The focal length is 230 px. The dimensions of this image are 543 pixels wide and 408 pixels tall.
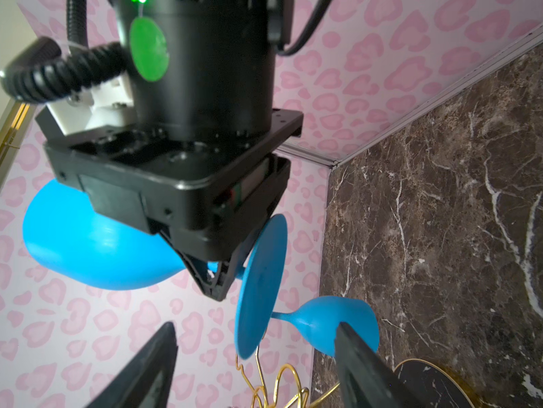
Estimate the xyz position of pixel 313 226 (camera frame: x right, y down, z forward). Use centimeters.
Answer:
(14.4, 7.5, 82.5)

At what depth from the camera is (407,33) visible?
0.453 metres

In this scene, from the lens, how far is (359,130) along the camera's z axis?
0.730 metres

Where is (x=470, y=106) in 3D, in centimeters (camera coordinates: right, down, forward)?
(35.1, -16.1, 43.3)

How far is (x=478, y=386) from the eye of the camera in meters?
0.336

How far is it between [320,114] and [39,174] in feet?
2.672

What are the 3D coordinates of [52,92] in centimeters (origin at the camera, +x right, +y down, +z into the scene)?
(-7.3, -3.5, 7.1)

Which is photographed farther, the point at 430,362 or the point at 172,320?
the point at 172,320

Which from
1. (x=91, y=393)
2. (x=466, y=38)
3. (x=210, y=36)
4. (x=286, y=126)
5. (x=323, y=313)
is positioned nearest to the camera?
(x=210, y=36)

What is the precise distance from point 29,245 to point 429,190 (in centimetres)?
57.1

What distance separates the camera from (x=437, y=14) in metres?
0.419

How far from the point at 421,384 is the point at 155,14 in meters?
0.526

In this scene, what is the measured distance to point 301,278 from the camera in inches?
30.35

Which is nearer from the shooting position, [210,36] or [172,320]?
[210,36]

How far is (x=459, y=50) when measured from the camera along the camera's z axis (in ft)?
1.544

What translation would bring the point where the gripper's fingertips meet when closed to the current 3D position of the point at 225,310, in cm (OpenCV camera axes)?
(-13.3, 25.0, 58.2)

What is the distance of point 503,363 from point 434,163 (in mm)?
309

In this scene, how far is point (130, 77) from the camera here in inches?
2.88

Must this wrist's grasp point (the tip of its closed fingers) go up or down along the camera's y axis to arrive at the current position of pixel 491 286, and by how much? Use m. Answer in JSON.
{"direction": "down", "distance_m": 0.059}

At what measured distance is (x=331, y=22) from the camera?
17.73 inches

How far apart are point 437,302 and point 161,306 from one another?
0.642 meters

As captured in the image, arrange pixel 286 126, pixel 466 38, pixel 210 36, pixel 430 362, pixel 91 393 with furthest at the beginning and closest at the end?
pixel 91 393 > pixel 466 38 > pixel 430 362 > pixel 286 126 > pixel 210 36

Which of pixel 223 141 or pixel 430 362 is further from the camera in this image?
pixel 430 362

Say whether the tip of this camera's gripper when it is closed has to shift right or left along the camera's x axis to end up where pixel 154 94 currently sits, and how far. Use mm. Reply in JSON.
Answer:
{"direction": "left", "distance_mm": 30}

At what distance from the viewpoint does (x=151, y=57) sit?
6.5 cm

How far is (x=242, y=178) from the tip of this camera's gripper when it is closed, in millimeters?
61

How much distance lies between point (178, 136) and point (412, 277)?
1.681ft
